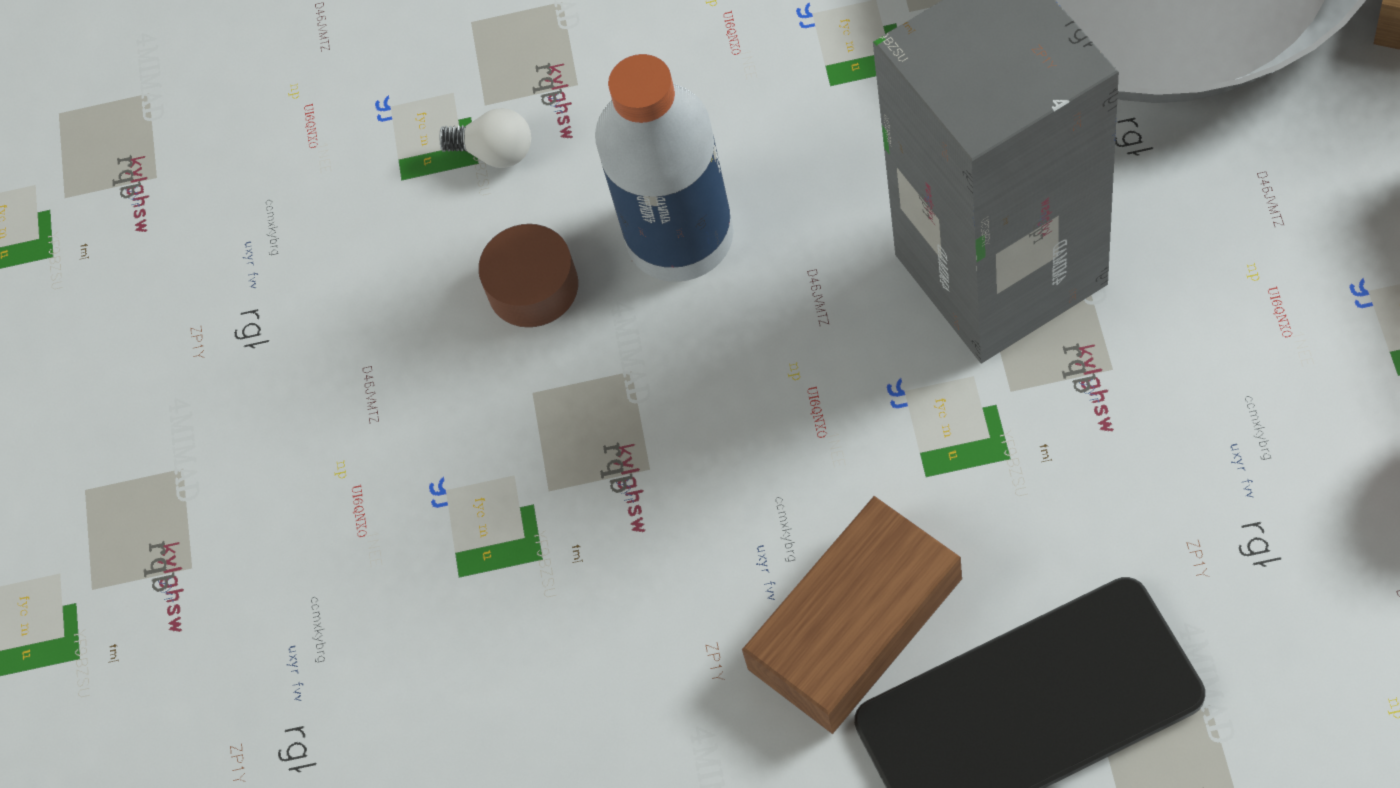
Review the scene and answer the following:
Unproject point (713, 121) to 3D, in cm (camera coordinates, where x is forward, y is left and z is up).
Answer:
(131.9, -0.7, 14.5)

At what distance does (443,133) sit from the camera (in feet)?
4.303

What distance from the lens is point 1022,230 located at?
1.144 meters

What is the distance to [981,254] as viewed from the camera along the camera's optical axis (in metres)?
1.140

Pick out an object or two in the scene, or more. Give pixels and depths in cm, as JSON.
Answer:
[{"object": "phone", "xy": [1036, 698], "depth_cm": 114.8}, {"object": "bulb", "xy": [490, 138], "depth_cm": 129.7}]

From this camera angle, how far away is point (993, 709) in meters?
1.148

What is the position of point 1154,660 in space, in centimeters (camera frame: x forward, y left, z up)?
(114.9, -21.1, -12.3)

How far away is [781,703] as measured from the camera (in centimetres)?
117.0

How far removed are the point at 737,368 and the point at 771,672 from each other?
17.7 centimetres

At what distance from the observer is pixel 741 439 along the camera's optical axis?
1.234 metres

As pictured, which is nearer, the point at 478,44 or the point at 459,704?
the point at 459,704

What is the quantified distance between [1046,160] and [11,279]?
572 millimetres

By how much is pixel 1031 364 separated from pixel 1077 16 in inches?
8.12

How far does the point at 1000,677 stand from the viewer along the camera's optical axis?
1154 millimetres

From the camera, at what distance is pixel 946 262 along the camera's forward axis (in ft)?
3.901

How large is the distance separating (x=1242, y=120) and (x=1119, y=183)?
7.3cm

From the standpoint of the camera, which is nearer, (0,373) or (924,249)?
(924,249)

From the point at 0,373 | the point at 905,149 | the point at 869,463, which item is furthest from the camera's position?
the point at 0,373
